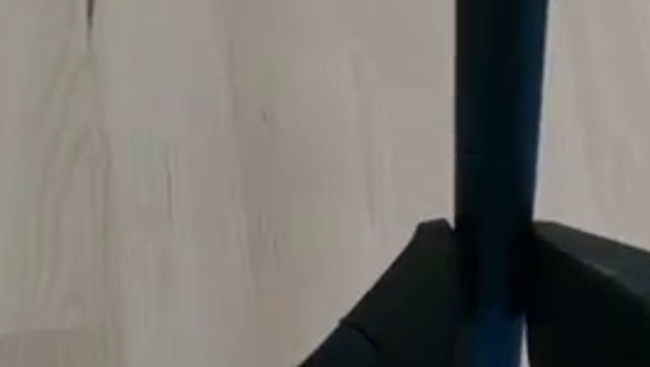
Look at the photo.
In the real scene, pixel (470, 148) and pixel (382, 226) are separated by 21.4 cm, point to point.
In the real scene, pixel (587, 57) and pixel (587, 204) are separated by 6.3 cm, point to point.
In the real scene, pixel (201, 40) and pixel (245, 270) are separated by 9.1 cm, point to point.
